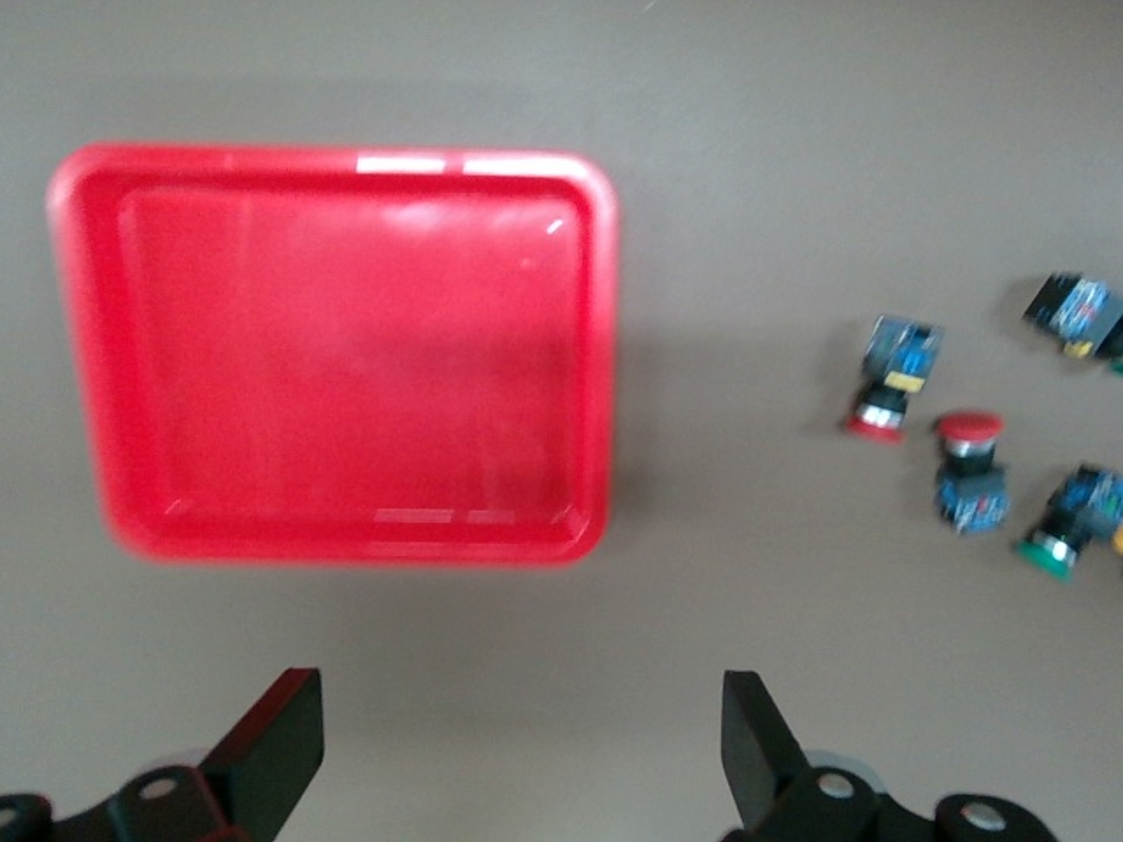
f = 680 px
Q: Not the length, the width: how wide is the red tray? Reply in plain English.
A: I'd estimate 33.1 cm.
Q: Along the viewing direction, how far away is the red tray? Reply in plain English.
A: Maybe 44.9 cm.
